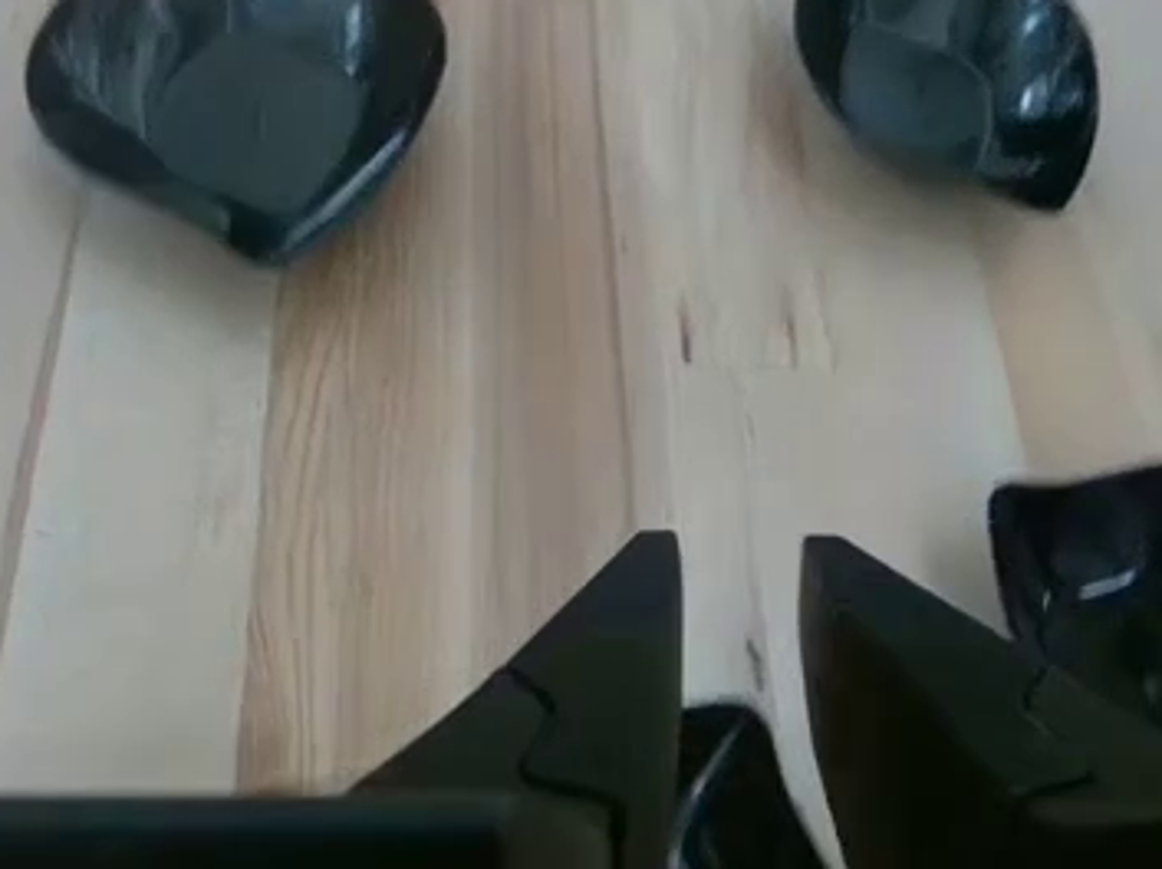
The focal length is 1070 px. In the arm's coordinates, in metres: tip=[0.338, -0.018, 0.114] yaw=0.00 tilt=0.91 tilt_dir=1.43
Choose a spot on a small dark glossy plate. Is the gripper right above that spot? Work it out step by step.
Small dark glossy plate: pixel (745, 804)
Going straight down, the gripper lands at: (581, 792)
Error right in the image ≈ 0.026 m
Error up in the image ≈ -0.005 m
Image right, in the arm's axes = (cos(yaw), sin(yaw)) = (cos(0.00), sin(0.00)) = (1.000, 0.000)
Image up, in the arm's axes = (-sin(yaw), cos(yaw)) = (0.000, 1.000)
Move = error right × image right + error up × image up = 0.026 × (1.000, 0.000) + (-0.005) × (0.000, 1.000) = (0.026, -0.005) m
Goal = tip + move = (0.338, -0.018) + (0.026, -0.005) = (0.364, -0.023) m
Distance to move = √(0.026² + (-0.005)²) = 0.026 m
Lined up (within 0.02 m)? 0.026 ≥ 0.02, so no
